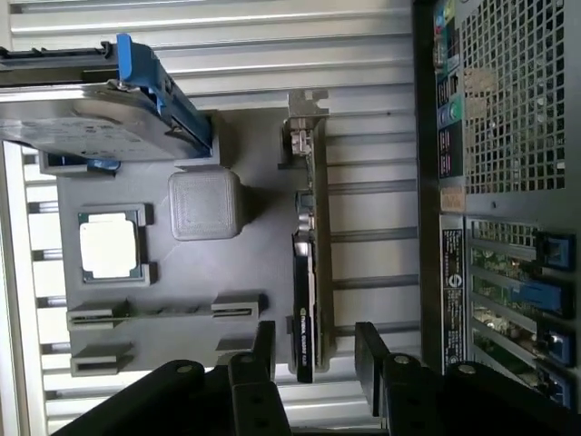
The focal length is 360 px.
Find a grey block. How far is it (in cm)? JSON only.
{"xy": [204, 205], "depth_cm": 14.8}
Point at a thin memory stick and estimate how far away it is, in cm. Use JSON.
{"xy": [164, 312], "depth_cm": 28.5}
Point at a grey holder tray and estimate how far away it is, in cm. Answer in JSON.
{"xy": [236, 264], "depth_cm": 28.8}
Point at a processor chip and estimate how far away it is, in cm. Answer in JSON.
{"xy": [109, 251], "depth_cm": 27.3}
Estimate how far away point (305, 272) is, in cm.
21.6
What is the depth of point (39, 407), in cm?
30.1
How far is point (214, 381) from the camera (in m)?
0.104
